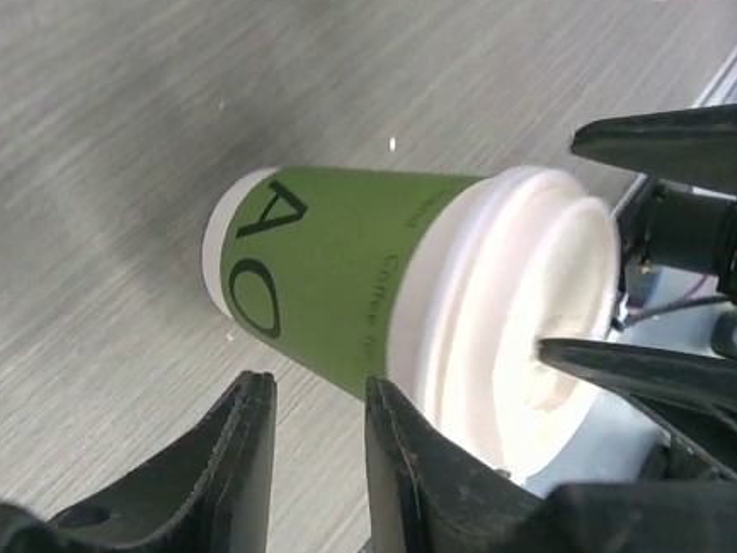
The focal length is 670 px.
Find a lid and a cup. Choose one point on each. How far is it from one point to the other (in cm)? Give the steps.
Lid: pixel (540, 257), depth ≈ 15.8 cm
Cup: pixel (426, 283), depth ≈ 15.8 cm
Difference in the image plane ≈ 2.8 cm
Depth difference = 15.8 - 15.8 = 0.0 cm
Straight-line distance = sqrt(difference in the image plane^2 + depth difference^2) = sqrt(2.8^2 + 0.0^2) = 2.8 cm
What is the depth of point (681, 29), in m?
0.523
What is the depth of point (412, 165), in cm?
31.2
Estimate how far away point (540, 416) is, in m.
0.181
